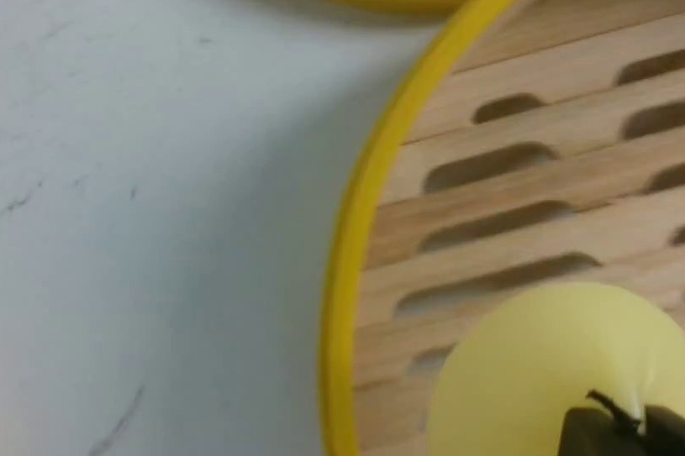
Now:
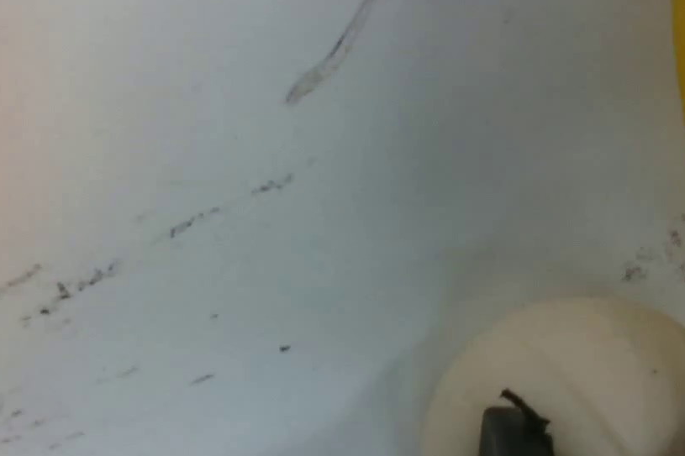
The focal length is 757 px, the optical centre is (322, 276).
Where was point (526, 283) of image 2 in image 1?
out of view
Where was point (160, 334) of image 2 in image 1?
out of view
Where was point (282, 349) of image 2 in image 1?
out of view
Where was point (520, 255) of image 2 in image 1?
out of view
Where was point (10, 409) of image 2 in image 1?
out of view
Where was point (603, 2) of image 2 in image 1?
[250, 383]
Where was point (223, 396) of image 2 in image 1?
out of view
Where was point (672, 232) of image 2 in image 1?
out of view
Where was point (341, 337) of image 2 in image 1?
out of view
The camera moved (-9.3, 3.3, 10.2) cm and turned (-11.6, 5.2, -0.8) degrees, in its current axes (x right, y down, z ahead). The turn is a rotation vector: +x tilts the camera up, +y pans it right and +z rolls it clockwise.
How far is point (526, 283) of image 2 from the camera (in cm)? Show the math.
Match in image 1: out of view, so can't triangulate
Estimated depth ≈ 14.0 cm
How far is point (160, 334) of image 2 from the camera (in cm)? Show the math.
Match in image 1: out of view, so can't triangulate
Estimated depth ≈ 13.5 cm
